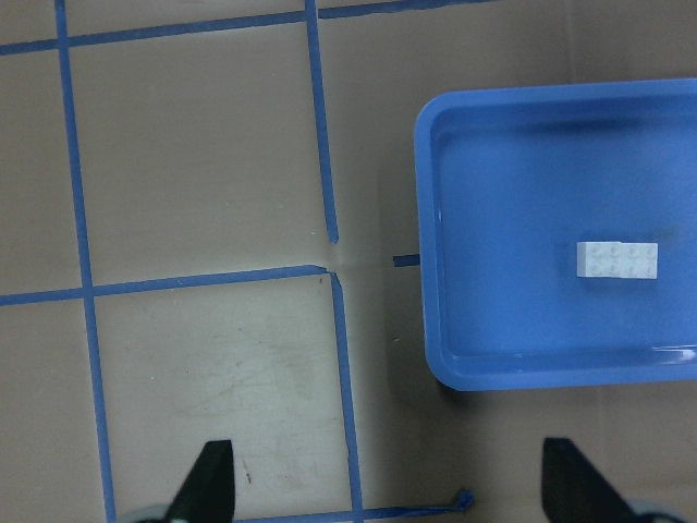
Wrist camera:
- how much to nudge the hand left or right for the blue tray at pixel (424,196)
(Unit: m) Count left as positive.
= -0.050
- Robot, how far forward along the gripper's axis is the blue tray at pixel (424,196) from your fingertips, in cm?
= 29.8
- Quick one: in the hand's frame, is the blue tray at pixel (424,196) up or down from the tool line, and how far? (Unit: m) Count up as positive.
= 0.084
